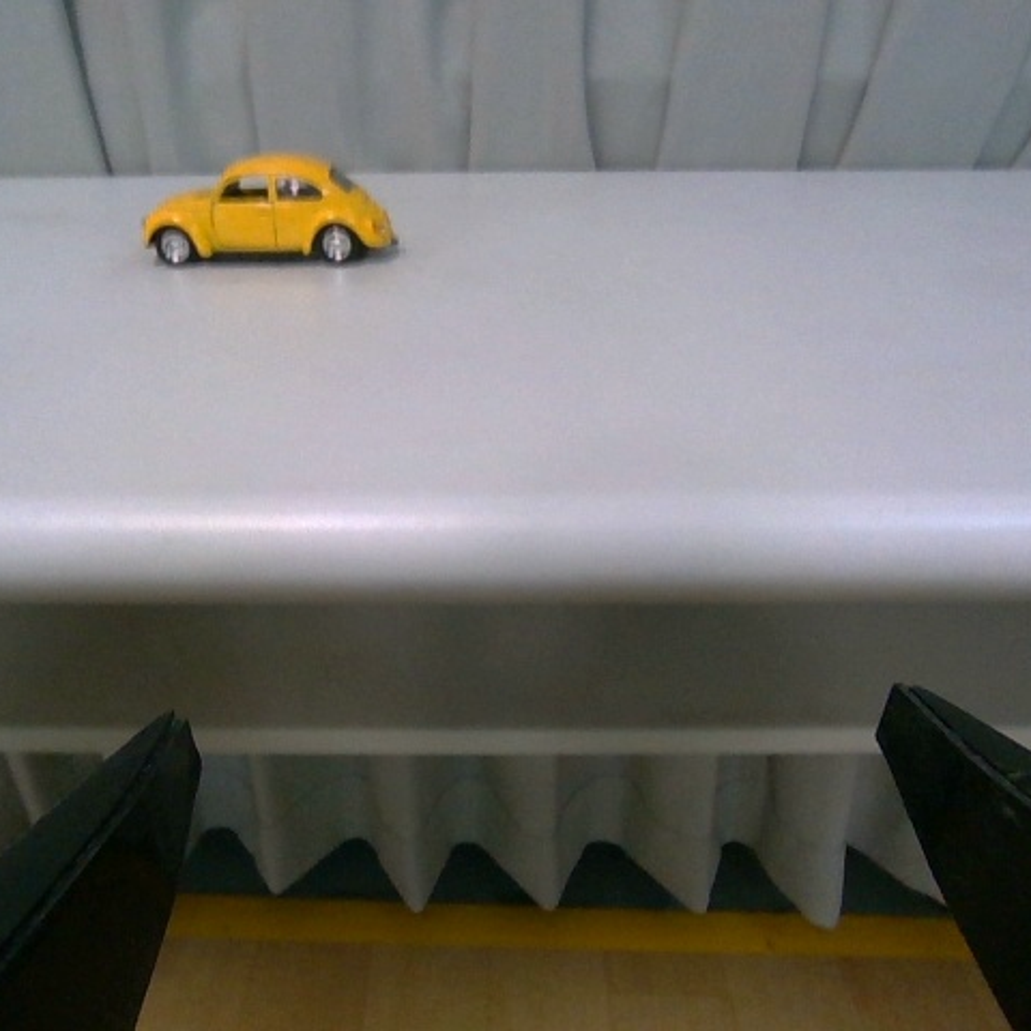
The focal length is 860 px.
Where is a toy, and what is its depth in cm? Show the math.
Position in the image: (276, 202)
Opposite edges: (155, 210), (380, 207)
Span in the image = sqrt((380 - 155)**2 + (210 - 207)**2) = 225 px
True span ~ 11.5 cm
Distance from the camera = focal length * true span / span in the image = 860 * 11.5 / 225 = 44.0 cm
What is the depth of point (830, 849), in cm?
82.0
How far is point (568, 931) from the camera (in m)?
0.883
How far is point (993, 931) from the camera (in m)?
0.082
